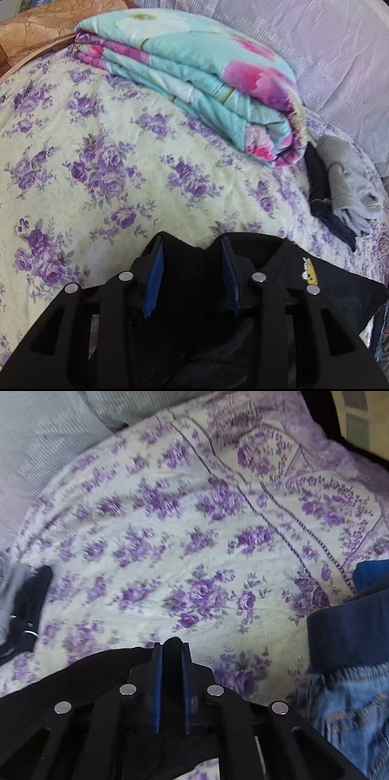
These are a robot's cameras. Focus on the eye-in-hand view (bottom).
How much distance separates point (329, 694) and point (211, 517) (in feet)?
0.871

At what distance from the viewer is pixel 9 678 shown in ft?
0.785

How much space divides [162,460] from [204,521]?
5.28 inches

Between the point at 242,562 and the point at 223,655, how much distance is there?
0.343 feet

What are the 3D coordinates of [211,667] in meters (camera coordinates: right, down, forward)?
(0.016, 0.068, 0.169)

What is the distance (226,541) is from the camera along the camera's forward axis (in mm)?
255

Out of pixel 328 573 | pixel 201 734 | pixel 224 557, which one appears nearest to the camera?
pixel 201 734

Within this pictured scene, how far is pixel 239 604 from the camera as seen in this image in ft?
0.643

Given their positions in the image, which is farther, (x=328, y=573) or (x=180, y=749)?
(x=328, y=573)

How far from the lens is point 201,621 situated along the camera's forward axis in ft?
0.658

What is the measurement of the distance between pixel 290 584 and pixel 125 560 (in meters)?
0.229

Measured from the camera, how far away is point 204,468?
1.023 feet

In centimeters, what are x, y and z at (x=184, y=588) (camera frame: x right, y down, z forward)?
(-1.1, 0.4, 23.4)

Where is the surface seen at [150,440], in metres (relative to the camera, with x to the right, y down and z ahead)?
(-0.074, -0.276, 0.327)

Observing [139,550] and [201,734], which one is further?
[139,550]

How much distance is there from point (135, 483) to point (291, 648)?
1.103 feet

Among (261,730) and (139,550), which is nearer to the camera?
(261,730)

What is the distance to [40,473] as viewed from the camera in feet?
1.204

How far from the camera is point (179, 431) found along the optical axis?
296 mm

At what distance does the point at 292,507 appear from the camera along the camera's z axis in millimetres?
248

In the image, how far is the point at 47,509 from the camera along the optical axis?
39.7cm

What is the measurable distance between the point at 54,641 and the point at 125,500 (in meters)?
0.264

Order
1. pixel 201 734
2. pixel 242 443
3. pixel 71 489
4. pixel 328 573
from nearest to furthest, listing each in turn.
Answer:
pixel 201 734, pixel 328 573, pixel 242 443, pixel 71 489
